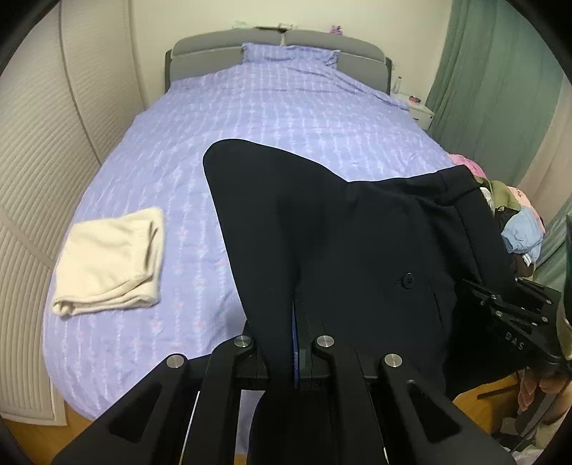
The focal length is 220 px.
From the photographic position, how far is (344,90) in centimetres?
112.2

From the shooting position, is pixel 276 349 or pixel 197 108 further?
pixel 197 108

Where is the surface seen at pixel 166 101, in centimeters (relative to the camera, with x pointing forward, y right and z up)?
(99.0, -70.8, 85.7)

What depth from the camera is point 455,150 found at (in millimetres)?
1417

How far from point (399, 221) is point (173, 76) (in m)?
1.933

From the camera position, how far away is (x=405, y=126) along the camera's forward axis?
976 millimetres

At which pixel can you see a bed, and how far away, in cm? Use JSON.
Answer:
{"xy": [293, 118], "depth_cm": 79.2}

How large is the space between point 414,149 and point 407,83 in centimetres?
160.6

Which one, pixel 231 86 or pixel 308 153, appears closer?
pixel 308 153

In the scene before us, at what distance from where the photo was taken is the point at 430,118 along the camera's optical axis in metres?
1.599

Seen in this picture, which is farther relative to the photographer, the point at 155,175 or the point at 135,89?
the point at 135,89

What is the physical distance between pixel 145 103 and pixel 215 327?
7.923 ft

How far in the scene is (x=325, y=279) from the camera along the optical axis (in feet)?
0.533

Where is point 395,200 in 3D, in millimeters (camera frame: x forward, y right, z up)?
(207, 118, 45)

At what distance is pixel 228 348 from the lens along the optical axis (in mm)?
74

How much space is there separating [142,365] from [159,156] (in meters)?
0.649

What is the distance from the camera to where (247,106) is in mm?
864

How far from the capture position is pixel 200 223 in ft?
1.662
